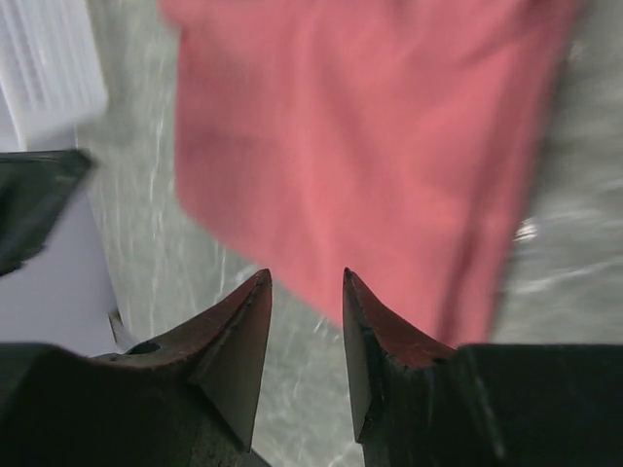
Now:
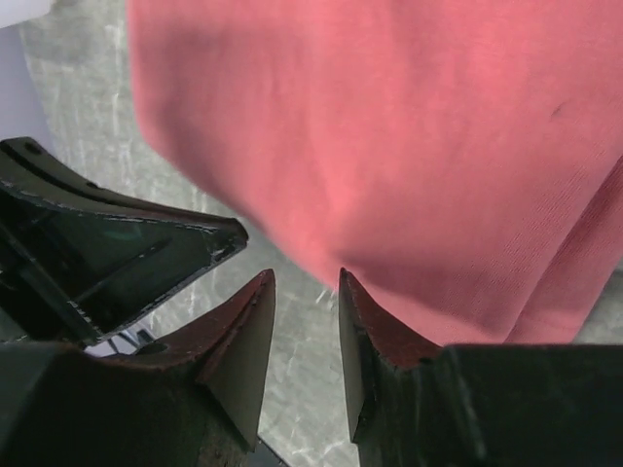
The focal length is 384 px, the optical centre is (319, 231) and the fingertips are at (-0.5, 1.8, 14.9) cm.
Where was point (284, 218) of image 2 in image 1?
[286, 262]
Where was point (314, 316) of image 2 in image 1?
[315, 342]
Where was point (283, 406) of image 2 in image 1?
[291, 429]
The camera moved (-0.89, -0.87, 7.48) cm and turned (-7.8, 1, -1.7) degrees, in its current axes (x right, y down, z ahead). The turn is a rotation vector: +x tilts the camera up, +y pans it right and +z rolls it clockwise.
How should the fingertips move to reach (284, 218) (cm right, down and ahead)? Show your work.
Same point in image 1: (286, 262)
Lens distortion: small
With the camera's turn undone = (286, 262) rotated by (7.8, -1, 1.7) degrees = (279, 209)
Disparity in y = 209 − 218 = -9 px, too small to triangulate
Depth by eye ≈ 22.5 cm
Right of the camera = (x − centre x) × depth / focal length = (284 − 319) × 22.5 / 384 = -2.1 cm
Down from the camera = (y − centre y) × depth / focal length = (218 − 231) × 22.5 / 384 = -0.8 cm
From the fingertips = (right, down, depth) − fingertips = (-2.1, -0.8, 22.5) − (-0.5, 1.8, 14.9) = (-1.6, -2.6, 7.6) cm
Between the fingers? no
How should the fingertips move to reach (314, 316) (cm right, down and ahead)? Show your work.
Same point in image 1: (315, 342)
Lens distortion: small
With the camera's turn undone = (315, 342) rotated by (7.8, -1, 1.7) degrees = (306, 287)
Disparity in y = 287 − 316 = -29 px
Pixels from centre = 287 − 231 = 56 px
Depth = (focal length × move down − pixels from centre × move ahead) / disparity = (384 × (-0.87) − 56 × 7.48) / (-29) = (-334.08 − 418.88) / (-29) = -752.96 / (-29) = 26.0 cm
Right of the camera = (x − centre x) × depth / focal length = (314 − 319) × 26.0 / 384 = -0.3 cm
Down from the camera = (y − centre y) × depth / focal length = (316 − 231) × 26.0 / 384 = 5.8 cm
From the fingertips = (right, down, depth) − fingertips = (-0.3, 5.8, 26.0) − (-0.5, 1.8, 14.9) = (0.2, 4.0, 11.1) cm
Between the fingers? no
